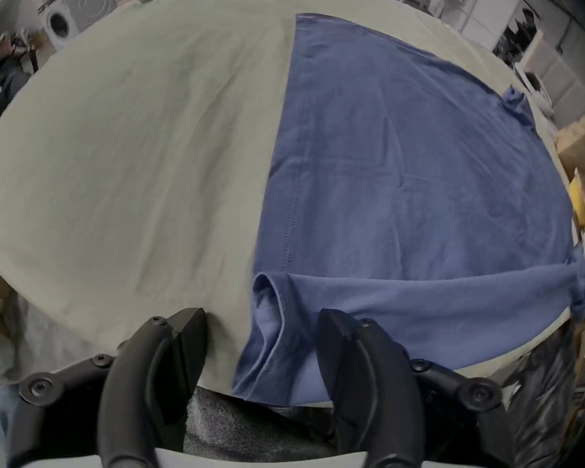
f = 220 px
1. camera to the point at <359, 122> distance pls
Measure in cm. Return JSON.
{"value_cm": 15.4}
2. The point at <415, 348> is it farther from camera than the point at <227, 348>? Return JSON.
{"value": true}
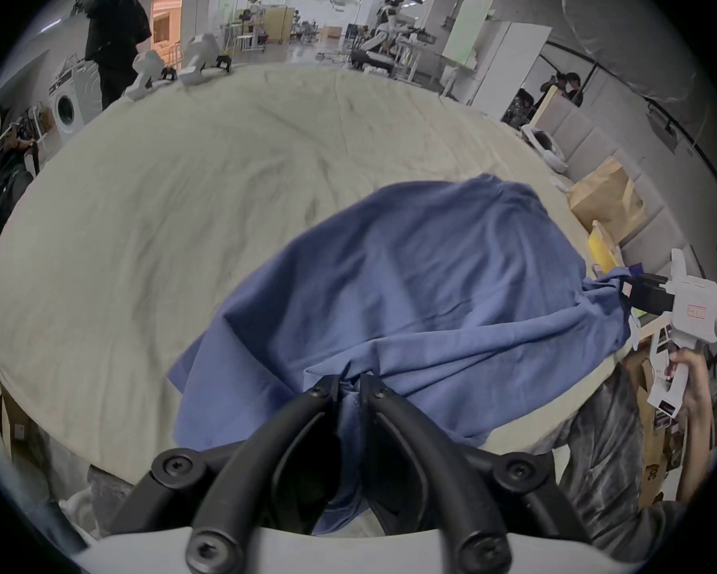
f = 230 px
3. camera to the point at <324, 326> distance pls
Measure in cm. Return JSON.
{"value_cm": 15.9}
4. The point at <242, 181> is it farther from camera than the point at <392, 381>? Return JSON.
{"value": true}
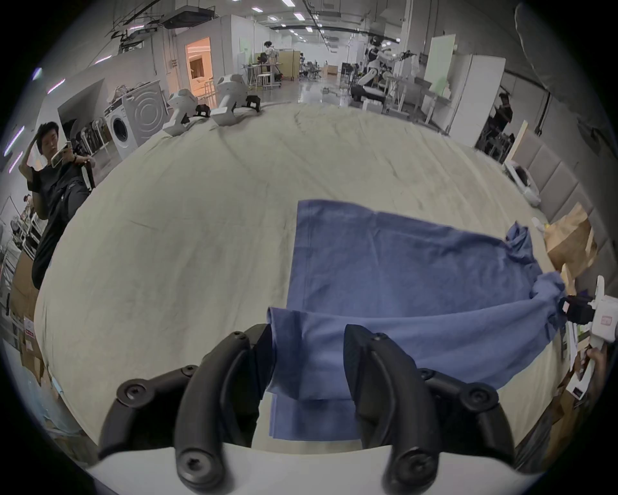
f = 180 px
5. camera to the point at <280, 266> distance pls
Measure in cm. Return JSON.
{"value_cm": 19.3}
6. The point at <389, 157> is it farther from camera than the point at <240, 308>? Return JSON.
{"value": true}
